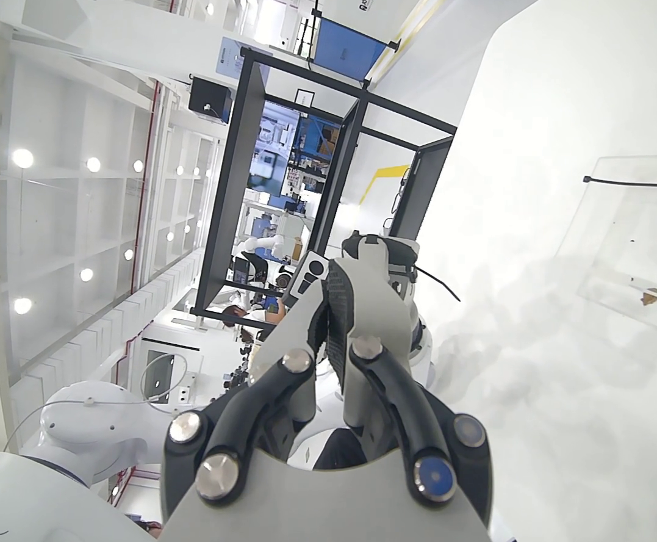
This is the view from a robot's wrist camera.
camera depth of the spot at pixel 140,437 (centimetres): 39.4
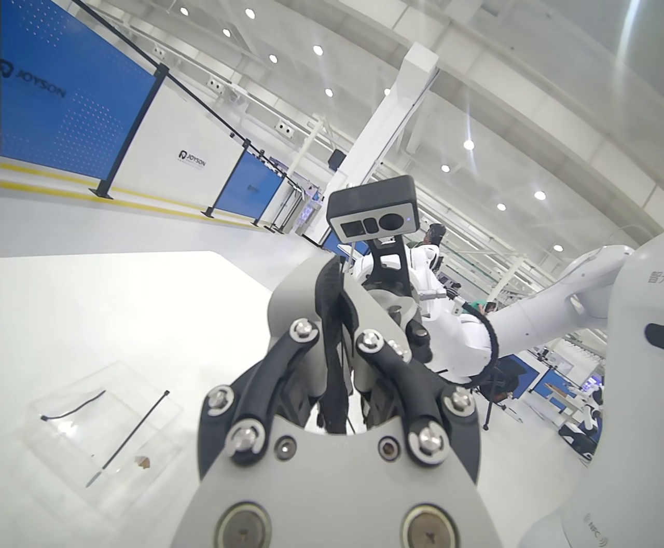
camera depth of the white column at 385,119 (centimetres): 540.1
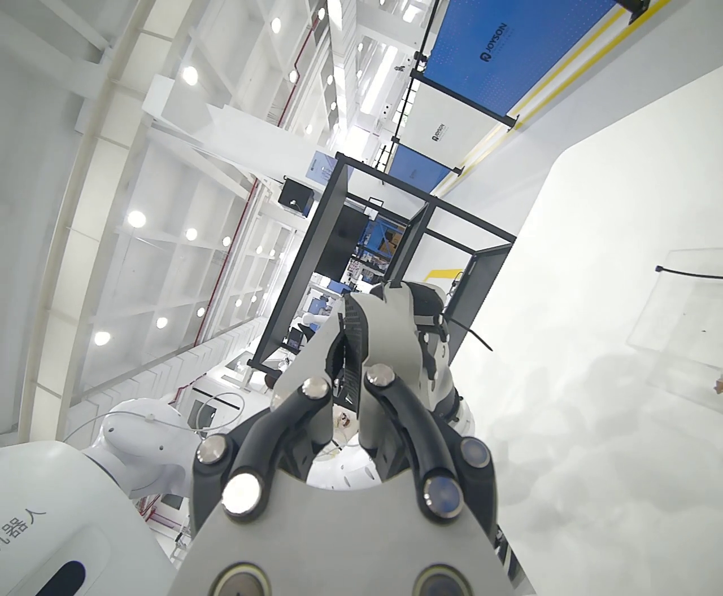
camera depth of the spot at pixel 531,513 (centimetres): 28.1
